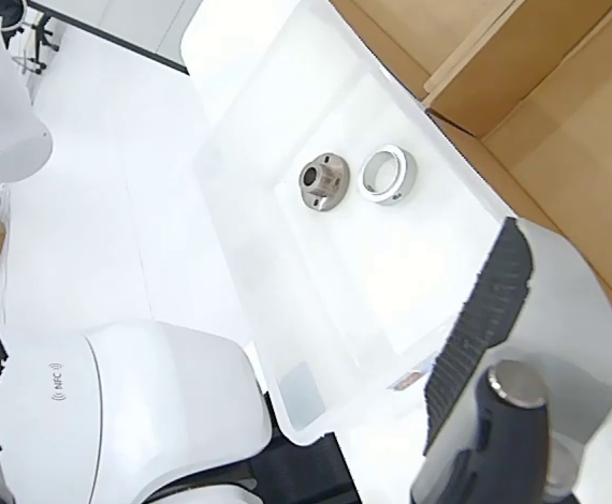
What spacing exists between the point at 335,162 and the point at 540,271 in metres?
0.40

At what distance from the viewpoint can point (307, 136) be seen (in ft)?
1.74

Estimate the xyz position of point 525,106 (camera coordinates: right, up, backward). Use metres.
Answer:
(0.149, 0.101, -0.368)

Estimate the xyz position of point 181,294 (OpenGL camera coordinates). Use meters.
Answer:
(-0.537, -0.175, -2.108)

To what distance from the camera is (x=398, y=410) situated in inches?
15.83

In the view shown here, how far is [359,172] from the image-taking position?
47.5cm

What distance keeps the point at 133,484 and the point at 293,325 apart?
0.20 m

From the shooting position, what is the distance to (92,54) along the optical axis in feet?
11.65

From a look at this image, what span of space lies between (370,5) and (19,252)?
4.31 meters

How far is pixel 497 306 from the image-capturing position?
91 mm

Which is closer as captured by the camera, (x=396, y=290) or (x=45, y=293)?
(x=396, y=290)

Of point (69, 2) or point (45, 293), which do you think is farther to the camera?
point (45, 293)

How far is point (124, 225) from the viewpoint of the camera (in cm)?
267.9

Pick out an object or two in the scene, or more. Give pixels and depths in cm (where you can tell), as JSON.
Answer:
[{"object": "plain bright ring", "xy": [384, 174]}, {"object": "flanged round hub", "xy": [324, 180], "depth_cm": 47.2}]

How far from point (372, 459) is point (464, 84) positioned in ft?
0.93

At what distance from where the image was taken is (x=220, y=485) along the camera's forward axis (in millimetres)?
505

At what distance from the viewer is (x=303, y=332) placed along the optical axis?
1.410 feet

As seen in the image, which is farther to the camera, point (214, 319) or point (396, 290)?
point (214, 319)
